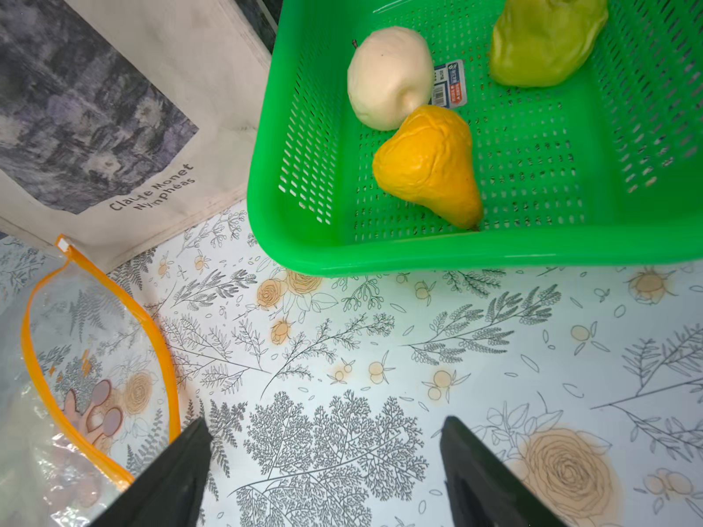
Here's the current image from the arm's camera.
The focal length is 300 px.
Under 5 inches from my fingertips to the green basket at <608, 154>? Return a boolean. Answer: false
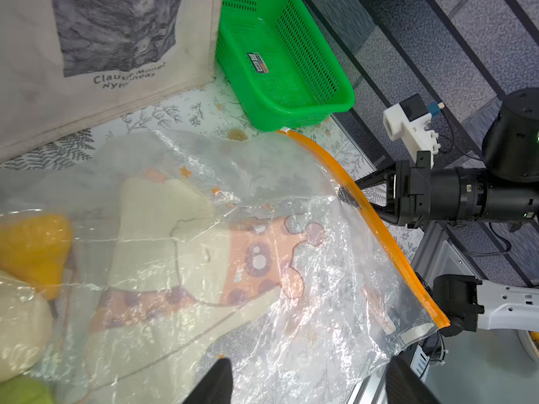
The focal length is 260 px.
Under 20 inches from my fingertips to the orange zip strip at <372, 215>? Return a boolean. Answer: true
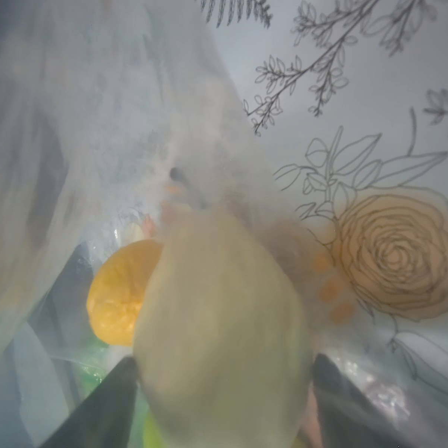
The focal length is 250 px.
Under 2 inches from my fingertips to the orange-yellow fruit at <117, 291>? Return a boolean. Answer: false
